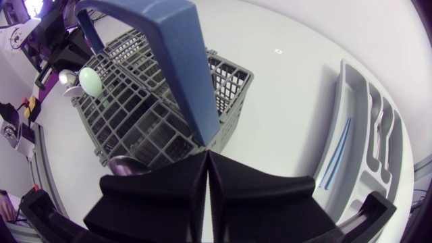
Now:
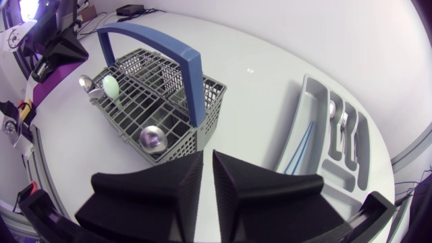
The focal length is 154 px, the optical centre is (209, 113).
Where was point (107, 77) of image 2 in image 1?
[86, 70]
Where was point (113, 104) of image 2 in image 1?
[94, 106]
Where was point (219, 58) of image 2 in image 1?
[240, 36]
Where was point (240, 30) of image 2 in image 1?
[262, 7]
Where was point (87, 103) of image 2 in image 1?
hidden
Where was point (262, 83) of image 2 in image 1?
[293, 67]
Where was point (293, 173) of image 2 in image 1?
[328, 186]
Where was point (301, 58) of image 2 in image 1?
[332, 40]
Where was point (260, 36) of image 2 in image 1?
[285, 13]
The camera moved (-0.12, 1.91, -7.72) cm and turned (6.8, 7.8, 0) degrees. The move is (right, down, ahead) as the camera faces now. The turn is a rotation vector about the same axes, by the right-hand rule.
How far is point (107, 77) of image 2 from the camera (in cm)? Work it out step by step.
Same point in image 1: (86, 70)
Lens distortion: too large to triangulate
Depth by eye ≈ 18.6 cm
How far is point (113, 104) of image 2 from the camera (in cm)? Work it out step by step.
Same point in image 1: (94, 106)
Lens distortion: too large to triangulate
Depth by eye ≈ 19.6 cm
